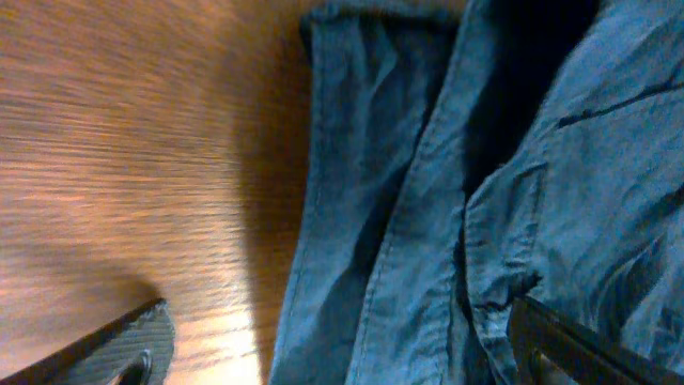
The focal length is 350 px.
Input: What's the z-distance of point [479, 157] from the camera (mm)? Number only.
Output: 130
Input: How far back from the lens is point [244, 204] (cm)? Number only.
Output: 11
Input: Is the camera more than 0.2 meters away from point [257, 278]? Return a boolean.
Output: False
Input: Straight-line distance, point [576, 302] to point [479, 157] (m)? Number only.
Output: 0.12
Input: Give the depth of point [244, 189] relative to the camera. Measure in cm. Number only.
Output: 10
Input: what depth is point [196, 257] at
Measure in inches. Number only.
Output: 4
